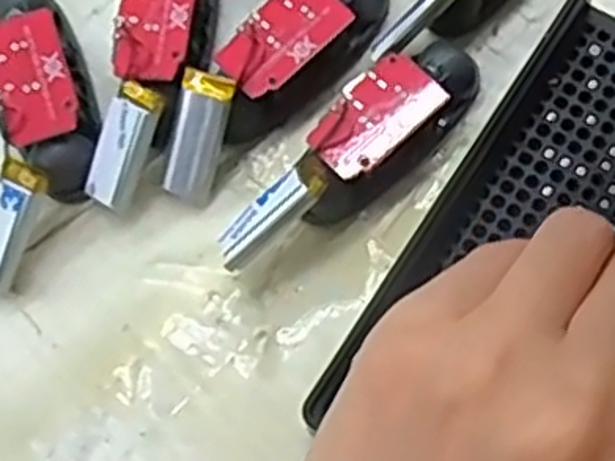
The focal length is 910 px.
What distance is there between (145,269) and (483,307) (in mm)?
117

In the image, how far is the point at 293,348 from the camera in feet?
0.792

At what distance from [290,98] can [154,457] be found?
10.2 centimetres

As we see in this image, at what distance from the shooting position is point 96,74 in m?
0.269

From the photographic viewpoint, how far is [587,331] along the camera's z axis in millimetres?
153

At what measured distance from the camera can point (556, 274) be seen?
0.541 feet

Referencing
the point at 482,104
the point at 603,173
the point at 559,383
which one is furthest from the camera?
the point at 482,104

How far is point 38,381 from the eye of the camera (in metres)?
0.242

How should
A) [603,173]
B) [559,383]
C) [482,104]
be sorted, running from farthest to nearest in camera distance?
[482,104] → [603,173] → [559,383]

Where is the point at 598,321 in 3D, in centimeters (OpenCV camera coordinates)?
(5.1, 1.6, 15.5)

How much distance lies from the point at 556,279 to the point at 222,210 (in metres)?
0.115

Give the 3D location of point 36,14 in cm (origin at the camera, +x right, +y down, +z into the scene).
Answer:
(-7.3, -5.8, 25.4)

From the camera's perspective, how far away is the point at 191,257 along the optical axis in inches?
9.91

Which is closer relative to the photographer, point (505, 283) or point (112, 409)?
point (505, 283)

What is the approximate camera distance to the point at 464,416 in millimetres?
148

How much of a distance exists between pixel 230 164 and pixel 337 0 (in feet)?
0.178

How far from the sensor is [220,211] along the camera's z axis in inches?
10.02

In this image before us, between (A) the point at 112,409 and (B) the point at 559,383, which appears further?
(A) the point at 112,409

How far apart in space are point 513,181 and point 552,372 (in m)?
0.094

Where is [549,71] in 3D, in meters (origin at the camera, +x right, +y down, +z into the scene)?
(0.065, -0.043, 0.240)

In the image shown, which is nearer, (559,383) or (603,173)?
(559,383)

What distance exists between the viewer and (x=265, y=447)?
235 millimetres

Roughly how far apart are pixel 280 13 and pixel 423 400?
13.2 cm
